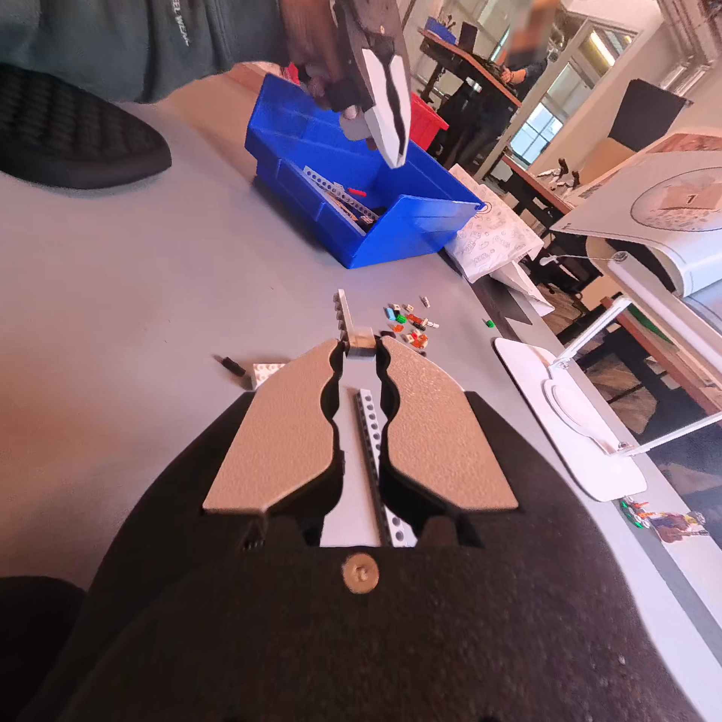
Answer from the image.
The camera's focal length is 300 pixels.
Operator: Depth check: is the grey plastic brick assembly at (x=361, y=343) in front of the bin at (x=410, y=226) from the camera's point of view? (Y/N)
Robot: Y
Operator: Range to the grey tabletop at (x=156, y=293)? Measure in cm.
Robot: 21.3 centimeters
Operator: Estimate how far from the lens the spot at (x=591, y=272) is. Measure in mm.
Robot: 2260 millimeters
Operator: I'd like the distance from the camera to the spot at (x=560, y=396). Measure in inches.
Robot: 15.8 inches
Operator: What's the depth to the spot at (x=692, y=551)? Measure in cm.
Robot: 34.8 centimeters
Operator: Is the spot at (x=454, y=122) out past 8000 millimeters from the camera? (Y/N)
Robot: N
